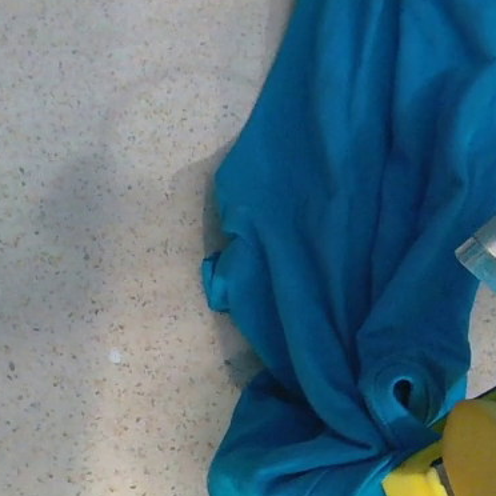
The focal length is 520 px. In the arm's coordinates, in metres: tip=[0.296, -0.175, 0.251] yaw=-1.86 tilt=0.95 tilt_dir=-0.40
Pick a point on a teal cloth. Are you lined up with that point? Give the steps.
Teal cloth: pixel (368, 163)
Spot straight below the gripper: (125, 477)
Error right in the image ≈ 0.165 m
Error up in the image ≈ 0.210 m
Image right, in the arm's axes = (cos(yaw), sin(yaw)) = (cos(-1.86), sin(-1.86)) = (-0.285, -0.958)
Image up, in the arm's axes = (-sin(yaw), cos(yaw)) = (0.958, -0.285)
Move = error right * image right + error up * image up = 0.165 * (-0.285, -0.958) + 0.210 * (0.958, -0.285) = (0.154, -0.218) m
New position = tip + move = (0.296, -0.175) + (0.154, -0.218) = (0.450, -0.393) m
Length of the move = sqrt(0.154^2 + (-0.218)^2) = 0.267 m
Lined up (within 0.02 m)? 0.267 >= 0.02, so no
